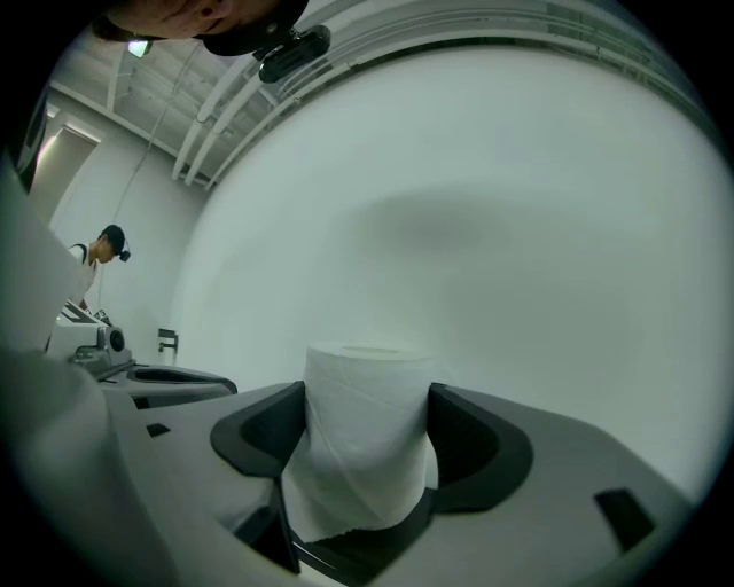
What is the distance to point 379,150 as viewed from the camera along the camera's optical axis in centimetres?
25.3

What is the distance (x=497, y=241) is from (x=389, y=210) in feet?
0.431

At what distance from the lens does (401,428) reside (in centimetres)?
7.3

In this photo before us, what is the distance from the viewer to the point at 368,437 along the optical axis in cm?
7.0

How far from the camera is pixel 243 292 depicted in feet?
1.045

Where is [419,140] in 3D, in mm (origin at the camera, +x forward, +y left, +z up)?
(222, -84, 251)

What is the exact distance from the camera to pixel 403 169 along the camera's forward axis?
0.714 ft

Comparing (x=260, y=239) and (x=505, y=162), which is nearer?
(x=505, y=162)

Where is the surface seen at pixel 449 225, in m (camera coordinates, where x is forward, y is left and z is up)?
(0.170, -0.088, 0.074)

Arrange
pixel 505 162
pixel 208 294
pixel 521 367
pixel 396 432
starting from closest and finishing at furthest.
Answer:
1. pixel 396 432
2. pixel 521 367
3. pixel 505 162
4. pixel 208 294

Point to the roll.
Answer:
(364, 443)

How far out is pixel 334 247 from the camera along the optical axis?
232mm

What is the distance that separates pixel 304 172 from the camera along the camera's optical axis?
339mm

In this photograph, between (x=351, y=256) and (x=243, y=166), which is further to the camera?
(x=243, y=166)

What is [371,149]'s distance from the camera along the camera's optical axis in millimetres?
264

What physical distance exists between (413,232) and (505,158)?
16.9cm

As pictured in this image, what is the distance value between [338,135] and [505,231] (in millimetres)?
424

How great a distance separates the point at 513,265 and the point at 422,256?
0.296 feet
